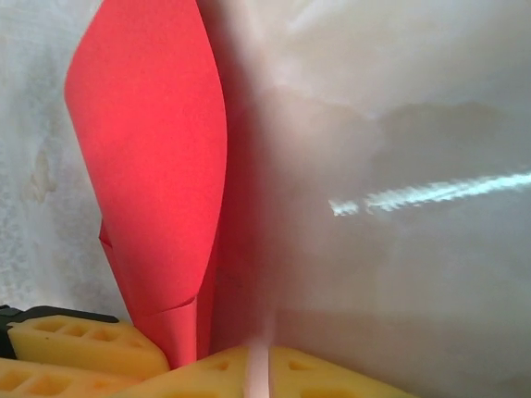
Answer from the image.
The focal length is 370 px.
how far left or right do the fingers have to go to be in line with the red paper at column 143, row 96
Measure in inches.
Should be 1.4in left.
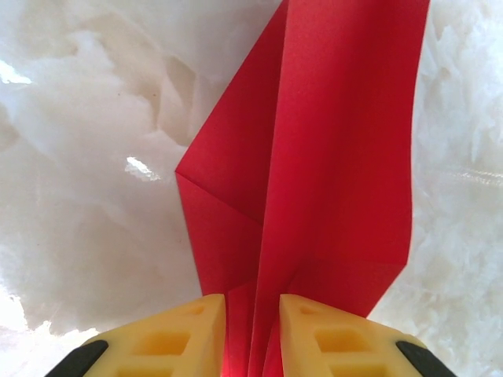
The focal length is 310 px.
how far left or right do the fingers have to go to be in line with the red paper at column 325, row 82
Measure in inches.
Should be 1.0in right.
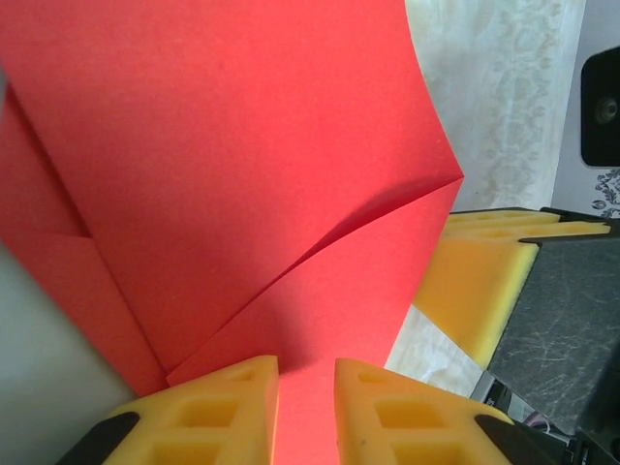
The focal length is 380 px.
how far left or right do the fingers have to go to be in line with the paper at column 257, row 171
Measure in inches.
Should be 0.4in left.
